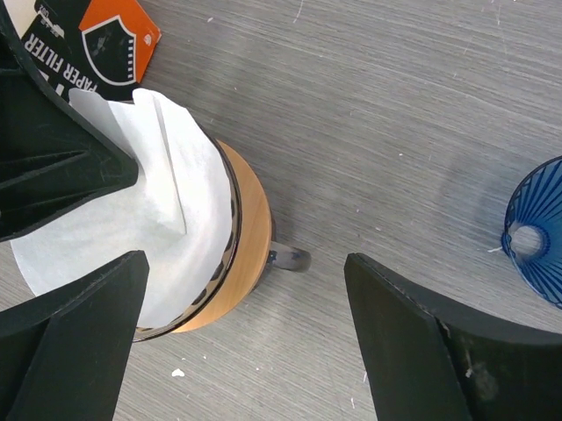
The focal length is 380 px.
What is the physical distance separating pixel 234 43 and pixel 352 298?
0.29 m

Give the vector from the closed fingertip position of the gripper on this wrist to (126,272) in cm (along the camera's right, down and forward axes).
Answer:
(-3.7, 0.1, -2.4)

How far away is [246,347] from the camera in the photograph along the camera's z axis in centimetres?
30.8

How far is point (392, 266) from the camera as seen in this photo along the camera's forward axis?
0.31 m

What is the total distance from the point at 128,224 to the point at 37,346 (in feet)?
0.39

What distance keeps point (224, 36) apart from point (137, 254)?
0.912ft

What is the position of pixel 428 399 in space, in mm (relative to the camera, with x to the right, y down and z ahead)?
(32, 41, 84)

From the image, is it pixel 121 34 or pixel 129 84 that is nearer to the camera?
pixel 121 34

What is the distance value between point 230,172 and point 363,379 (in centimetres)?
21.9

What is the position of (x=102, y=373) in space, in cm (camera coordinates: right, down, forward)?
(-5.0, 4.6, 10.2)

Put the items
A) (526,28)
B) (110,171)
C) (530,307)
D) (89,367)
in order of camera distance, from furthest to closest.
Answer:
(526,28)
(530,307)
(110,171)
(89,367)

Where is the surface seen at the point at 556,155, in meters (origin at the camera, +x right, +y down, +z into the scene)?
(0.212, -0.042, 0.309)

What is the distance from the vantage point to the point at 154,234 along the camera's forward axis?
18.1cm

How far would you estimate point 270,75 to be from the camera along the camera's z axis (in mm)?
341

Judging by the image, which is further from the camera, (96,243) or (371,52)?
(371,52)

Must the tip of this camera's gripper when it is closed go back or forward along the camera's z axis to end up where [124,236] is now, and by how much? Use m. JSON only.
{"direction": "forward", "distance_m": 0.035}

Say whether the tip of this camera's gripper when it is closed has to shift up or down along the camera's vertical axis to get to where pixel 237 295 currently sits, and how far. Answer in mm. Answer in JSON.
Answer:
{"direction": "down", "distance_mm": 27}

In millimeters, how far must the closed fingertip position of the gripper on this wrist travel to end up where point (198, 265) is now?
21

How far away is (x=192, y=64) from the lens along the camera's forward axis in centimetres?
35.0

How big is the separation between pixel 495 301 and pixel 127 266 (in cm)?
27.8

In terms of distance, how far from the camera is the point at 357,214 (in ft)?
1.04

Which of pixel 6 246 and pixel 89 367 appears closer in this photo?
pixel 89 367

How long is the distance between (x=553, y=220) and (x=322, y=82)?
0.20 meters

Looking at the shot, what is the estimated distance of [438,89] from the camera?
32.5 cm

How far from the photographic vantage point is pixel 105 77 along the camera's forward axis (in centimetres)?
30.7

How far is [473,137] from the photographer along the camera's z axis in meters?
0.32

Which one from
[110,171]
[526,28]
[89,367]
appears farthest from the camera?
[526,28]
